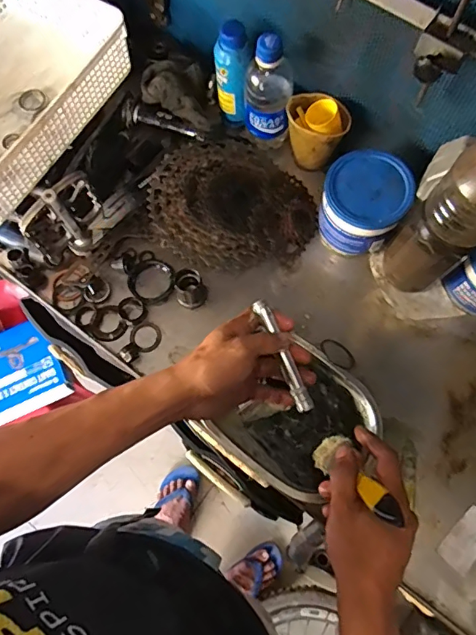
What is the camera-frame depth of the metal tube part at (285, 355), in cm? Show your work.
Edge pixels: (257, 300), (308, 412)
Actual span parallel to the image plane ≈ 12.8 cm
Span in pixels = √((308 − 257)² + (412 − 300)²) = 123 px
Focal length ≈ 480 px
Distance from the camera = focal length × actual span ÷ span in pixels = 480 × 12.8 ÷ 123 = 50.0 cm
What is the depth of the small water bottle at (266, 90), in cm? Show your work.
Edge pixels: (268, 32), (268, 146)
Actual span parallel to the image plane ≈ 14.8 cm
Span in pixels = 146 − 32 = 114 px
Distance from the camera = focal length × actual span ÷ span in pixels = 480 × 14.8 ÷ 114 = 62.3 cm
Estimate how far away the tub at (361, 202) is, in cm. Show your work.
Edge pixels: (367, 149), (367, 252)
Actual span parallel to the image plane ≈ 13.1 cm
Span in pixels = 252 − 149 = 103 px
Distance from the camera = focal length × actual span ÷ span in pixels = 480 × 13.1 ÷ 103 = 61.0 cm
